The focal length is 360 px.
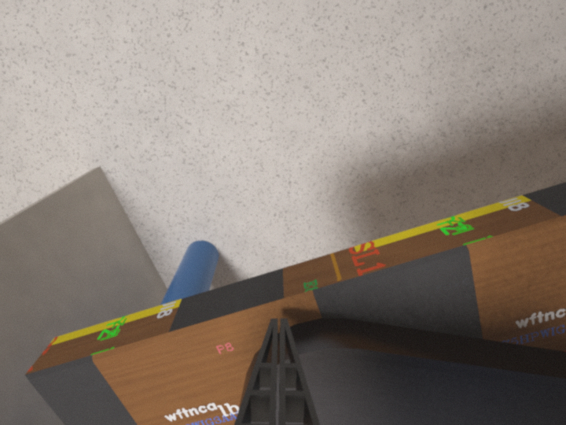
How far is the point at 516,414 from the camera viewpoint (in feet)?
0.61

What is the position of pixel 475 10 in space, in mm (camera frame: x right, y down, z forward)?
(417, -436, 783)

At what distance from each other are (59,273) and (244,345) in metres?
0.62

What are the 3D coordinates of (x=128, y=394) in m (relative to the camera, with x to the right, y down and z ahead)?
(-0.076, 0.090, 0.179)

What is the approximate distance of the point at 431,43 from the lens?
806mm

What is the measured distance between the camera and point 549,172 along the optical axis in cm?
92.7

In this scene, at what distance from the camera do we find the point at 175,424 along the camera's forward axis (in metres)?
0.19

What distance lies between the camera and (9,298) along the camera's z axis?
0.54 meters

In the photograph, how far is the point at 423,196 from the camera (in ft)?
3.10

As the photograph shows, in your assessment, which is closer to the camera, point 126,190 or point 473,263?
point 473,263

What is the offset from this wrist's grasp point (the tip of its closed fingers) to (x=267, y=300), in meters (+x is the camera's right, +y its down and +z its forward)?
(-0.005, -0.007, 0.012)

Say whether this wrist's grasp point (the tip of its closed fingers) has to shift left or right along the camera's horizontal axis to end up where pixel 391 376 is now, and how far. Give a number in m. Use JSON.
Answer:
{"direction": "right", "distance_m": 0.054}

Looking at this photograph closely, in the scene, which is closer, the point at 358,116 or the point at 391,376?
the point at 391,376

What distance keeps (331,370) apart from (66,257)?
26.48 inches

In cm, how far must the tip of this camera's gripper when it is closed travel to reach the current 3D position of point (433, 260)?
7.1

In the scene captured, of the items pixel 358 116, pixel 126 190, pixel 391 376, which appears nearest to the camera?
pixel 391 376

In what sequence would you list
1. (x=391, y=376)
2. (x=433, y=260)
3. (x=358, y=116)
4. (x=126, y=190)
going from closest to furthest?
(x=433, y=260) → (x=391, y=376) → (x=358, y=116) → (x=126, y=190)

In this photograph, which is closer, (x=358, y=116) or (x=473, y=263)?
(x=473, y=263)

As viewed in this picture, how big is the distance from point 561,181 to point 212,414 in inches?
42.58

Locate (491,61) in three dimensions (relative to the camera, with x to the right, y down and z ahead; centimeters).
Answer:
(47.4, -34.2, 82.3)

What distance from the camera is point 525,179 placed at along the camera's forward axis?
93.2 cm

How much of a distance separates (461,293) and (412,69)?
31.00 inches

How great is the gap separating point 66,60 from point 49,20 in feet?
0.27

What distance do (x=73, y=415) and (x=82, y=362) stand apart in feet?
0.12

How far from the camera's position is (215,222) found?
3.147 feet

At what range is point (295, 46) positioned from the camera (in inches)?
31.61
